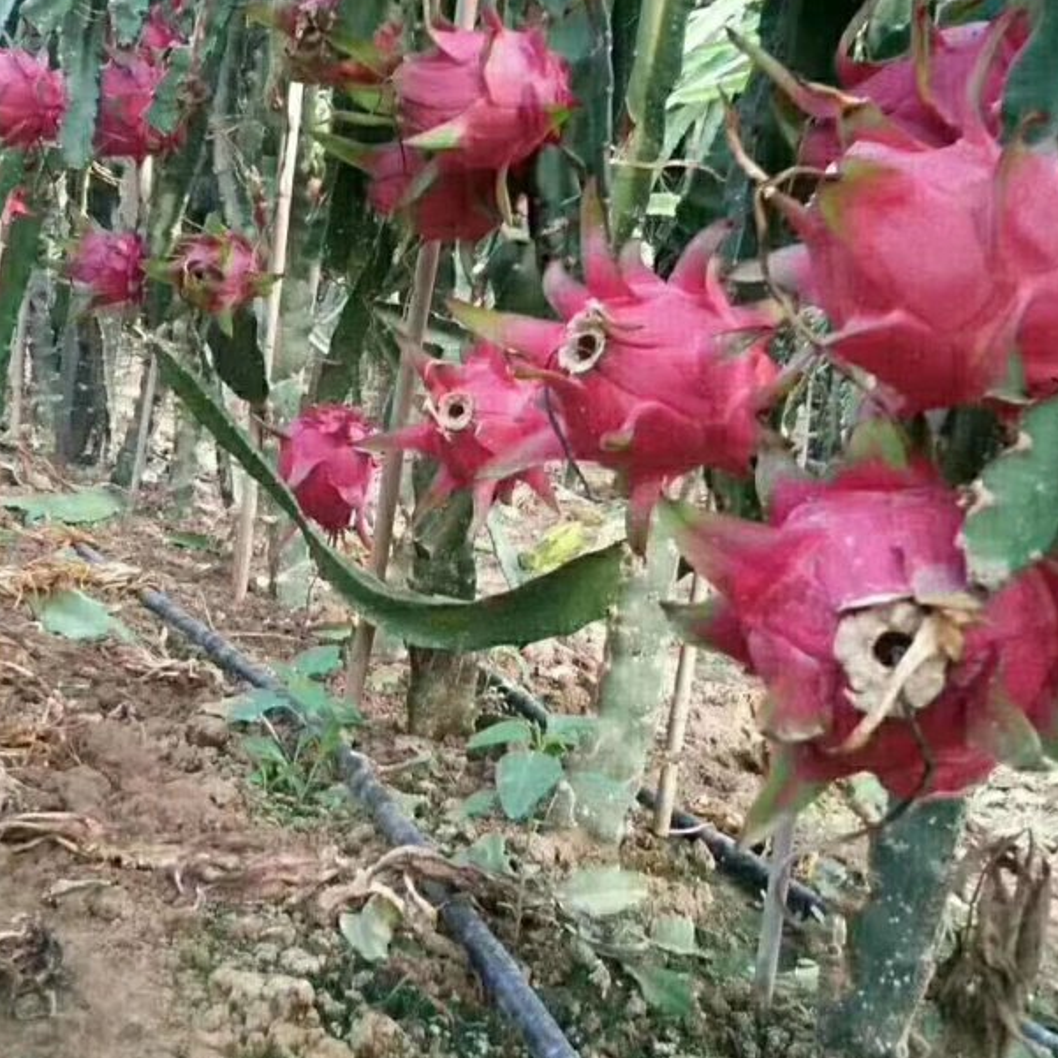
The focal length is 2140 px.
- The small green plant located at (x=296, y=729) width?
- It's about 0.10 m across.
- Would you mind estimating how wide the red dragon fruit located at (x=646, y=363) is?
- Approximately 0.10 m.
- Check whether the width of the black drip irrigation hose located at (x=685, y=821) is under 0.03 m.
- Yes.
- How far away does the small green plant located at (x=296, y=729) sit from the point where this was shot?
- I'd say 1.40 m.
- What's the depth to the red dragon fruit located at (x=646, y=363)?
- Close to 0.80 m.
